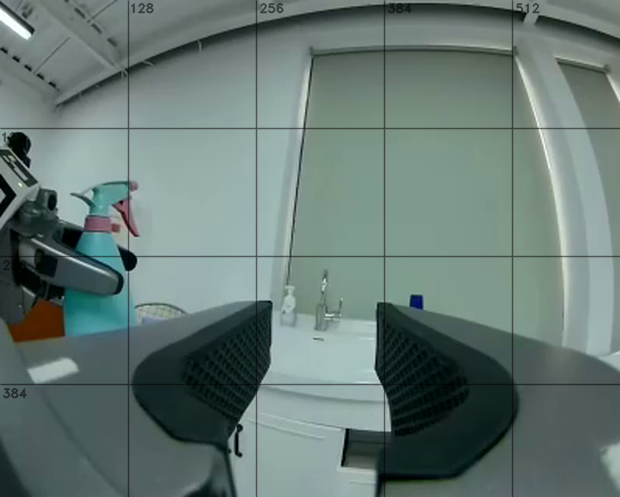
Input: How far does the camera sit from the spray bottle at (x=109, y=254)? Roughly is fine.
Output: The spray bottle at (x=109, y=254) lies at roughly 0.2 m from the camera.
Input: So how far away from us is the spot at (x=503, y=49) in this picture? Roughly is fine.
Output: Looking through the camera, the spot at (x=503, y=49) is about 1.0 m away.
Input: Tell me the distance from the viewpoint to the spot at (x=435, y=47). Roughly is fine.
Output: The picture puts the spot at (x=435, y=47) at a depth of 1.1 m.
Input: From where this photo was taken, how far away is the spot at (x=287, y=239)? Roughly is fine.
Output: Looking through the camera, the spot at (x=287, y=239) is about 1.2 m away.
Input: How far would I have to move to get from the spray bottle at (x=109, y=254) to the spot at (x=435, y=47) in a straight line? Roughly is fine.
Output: From the spray bottle at (x=109, y=254) to the spot at (x=435, y=47) it is 1.9 m.
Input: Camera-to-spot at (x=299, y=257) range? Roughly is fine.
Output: The spot at (x=299, y=257) is at a depth of 1.3 m.
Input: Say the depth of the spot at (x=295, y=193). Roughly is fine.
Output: The spot at (x=295, y=193) has a depth from the camera of 1.3 m.
